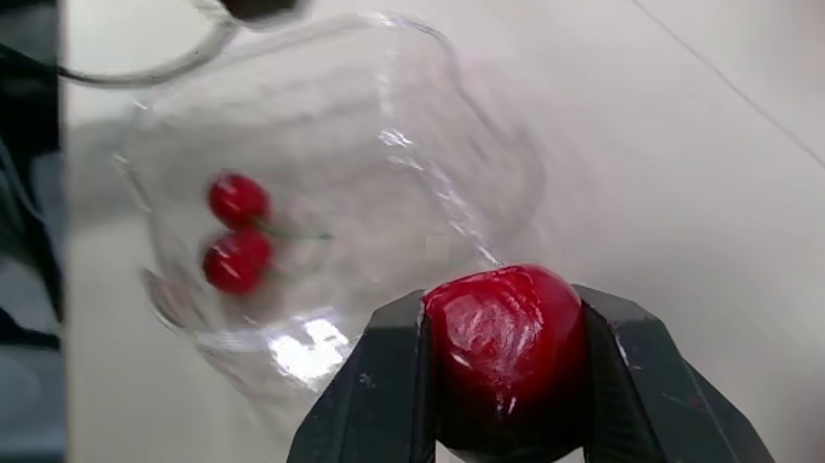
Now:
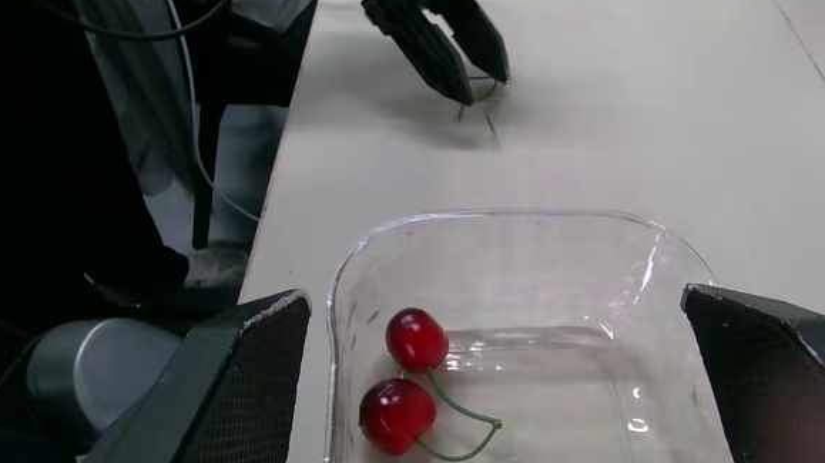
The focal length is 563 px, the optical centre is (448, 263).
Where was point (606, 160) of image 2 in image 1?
[368, 29]
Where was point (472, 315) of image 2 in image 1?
[286, 175]
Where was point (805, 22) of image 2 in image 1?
out of view
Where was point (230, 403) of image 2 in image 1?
on the gripper
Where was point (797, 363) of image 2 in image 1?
on the gripper
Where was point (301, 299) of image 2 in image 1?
on the gripper
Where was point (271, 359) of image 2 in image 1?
on the gripper
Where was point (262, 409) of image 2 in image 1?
on the gripper
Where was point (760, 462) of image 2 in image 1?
on the gripper
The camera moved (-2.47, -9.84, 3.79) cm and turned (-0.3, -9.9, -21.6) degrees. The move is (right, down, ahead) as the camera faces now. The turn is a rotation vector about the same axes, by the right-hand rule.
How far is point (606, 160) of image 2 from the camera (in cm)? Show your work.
In image 1: (368, 29)
Lens distortion: small
Without the rotation = (368, 29) rotated by (0.3, 9.9, 21.6) degrees = (556, 30)
Parallax in y = 30 - 160 = -130 px
Pixels from centre = 30 - 263 = -233 px
Depth = (focal length * move down - pixels from centre * move ahead) / parallax = (563 * (-9.84) - (-233) * 3.79) / (-130) = (-5539.92 - (-883.07)) / (-130) = -4656.85 / (-130) = 35.8 cm
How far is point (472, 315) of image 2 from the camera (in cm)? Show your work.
In image 1: (286, 175)
Lens distortion: small
Without the rotation = (286, 175) rotated by (0.3, 9.9, 21.6) degrees = (428, 140)
Parallax in y = 140 - 315 = -175 px
Pixels from centre = 140 - 263 = -123 px
Depth = (focal length * move down - pixels from centre * move ahead) / parallax = (563 * (-9.84) - (-123) * 3.79) / (-175) = (-5539.92 - (-466.17)) / (-175) = -5073.75 / (-175) = 29.0 cm
